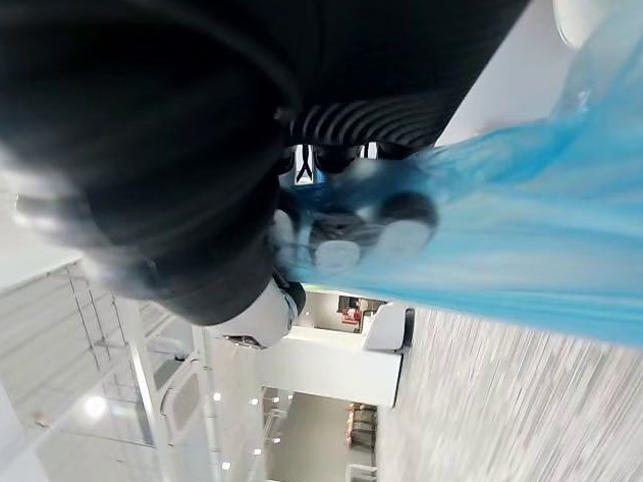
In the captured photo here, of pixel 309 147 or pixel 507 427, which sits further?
pixel 507 427

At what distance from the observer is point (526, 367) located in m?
1.422

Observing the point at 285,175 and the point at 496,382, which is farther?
the point at 496,382

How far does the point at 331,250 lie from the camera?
92 millimetres

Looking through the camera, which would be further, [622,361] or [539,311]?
[622,361]

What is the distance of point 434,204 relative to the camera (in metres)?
0.087

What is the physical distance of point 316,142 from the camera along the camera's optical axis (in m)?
0.072

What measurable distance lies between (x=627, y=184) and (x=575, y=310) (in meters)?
0.038

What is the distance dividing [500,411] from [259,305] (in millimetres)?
1969

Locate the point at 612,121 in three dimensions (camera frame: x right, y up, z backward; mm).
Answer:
(82, 33, -88)

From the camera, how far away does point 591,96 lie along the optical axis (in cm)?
9.2

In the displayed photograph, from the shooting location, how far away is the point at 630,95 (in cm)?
8.8

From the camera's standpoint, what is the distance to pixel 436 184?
87mm

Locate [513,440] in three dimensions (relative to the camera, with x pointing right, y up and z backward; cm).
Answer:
(90.4, -94.3, -142.4)

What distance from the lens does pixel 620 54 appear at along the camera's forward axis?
9.6 cm

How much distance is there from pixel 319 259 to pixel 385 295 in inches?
1.02

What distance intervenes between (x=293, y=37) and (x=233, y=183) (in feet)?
0.080
